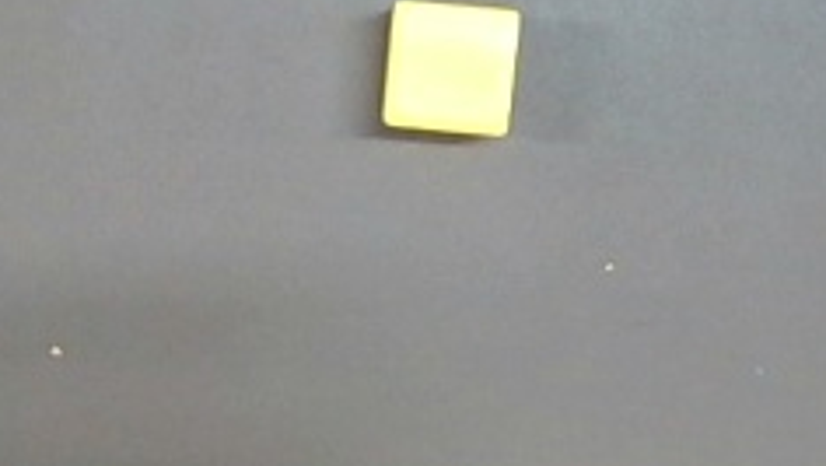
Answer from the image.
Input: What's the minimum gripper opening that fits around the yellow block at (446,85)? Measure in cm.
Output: 4.8 centimeters.
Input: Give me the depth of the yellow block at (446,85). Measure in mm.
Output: 538 millimeters.
